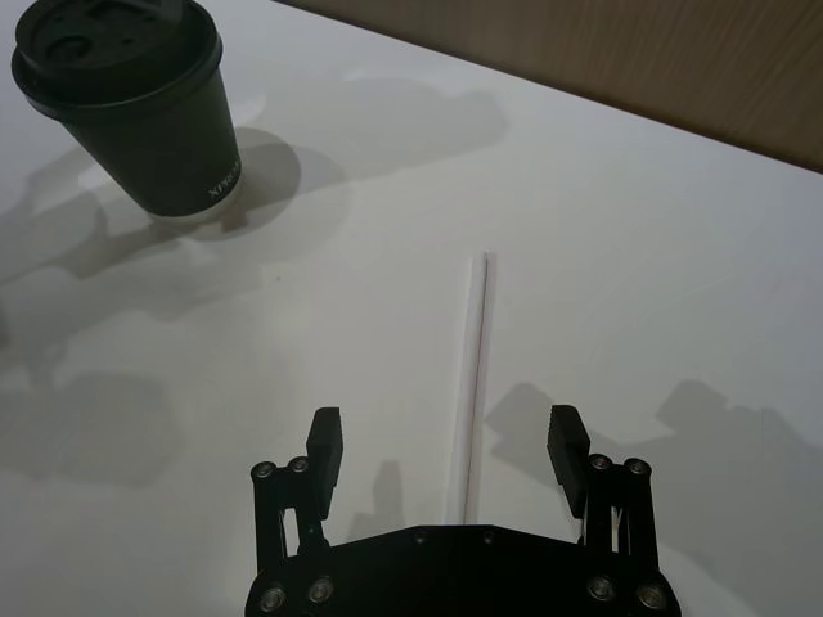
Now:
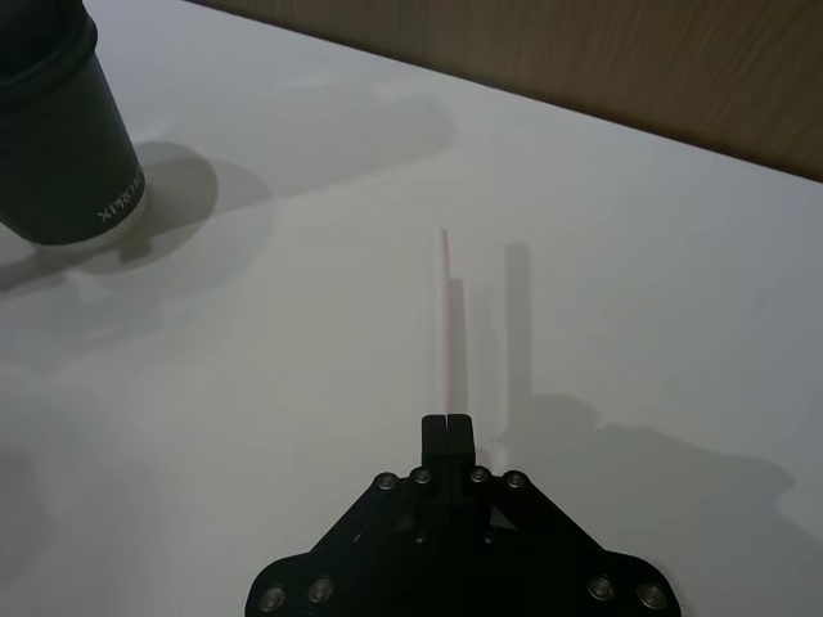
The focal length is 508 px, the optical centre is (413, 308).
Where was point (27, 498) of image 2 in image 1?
[164, 415]
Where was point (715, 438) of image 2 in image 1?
[721, 399]
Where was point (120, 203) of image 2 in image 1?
[225, 183]
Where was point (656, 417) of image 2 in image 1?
[671, 379]
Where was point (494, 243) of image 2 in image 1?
[538, 227]
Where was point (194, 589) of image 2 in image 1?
hidden
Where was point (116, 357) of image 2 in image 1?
[224, 310]
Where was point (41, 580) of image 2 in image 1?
[180, 475]
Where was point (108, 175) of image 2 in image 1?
[220, 159]
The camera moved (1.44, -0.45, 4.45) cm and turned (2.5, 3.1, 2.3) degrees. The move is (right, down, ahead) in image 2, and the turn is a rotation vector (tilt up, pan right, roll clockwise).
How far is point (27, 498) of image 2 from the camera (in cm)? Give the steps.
Same point in image 1: (164, 415)
Lens distortion: small
With the camera's turn undone = (164, 415) rotated by (-2.5, -3.1, -2.3) degrees = (131, 453)
Parallax in x = 131 - 27 = 104 px
Pixels from centre = 131 - 413 = -282 px
Depth = (focal length * move right - pixels from centre * move ahead) / parallax = (508 * 1.44 - (-282) * 4.45) / 104 = (731.52 - (-1254.9)) / 104 = 1986.42 / 104 = 19.1 cm
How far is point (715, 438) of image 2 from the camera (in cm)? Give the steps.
Same point in image 1: (721, 399)
Lens distortion: small
With the camera's turn undone = (721, 399) rotated by (-2.5, -3.1, -2.3) degrees = (691, 407)
Parallax in y = 407 - 438 = -31 px
Pixels from centre = 407 - 308 = 99 px
Depth = (focal length * move down - pixels from centre * move ahead) / parallax = (508 * (-0.45) - 99 * 4.45) / (-31) = (-228.6 - 440.55) / (-31) = -669.15 / (-31) = 21.6 cm
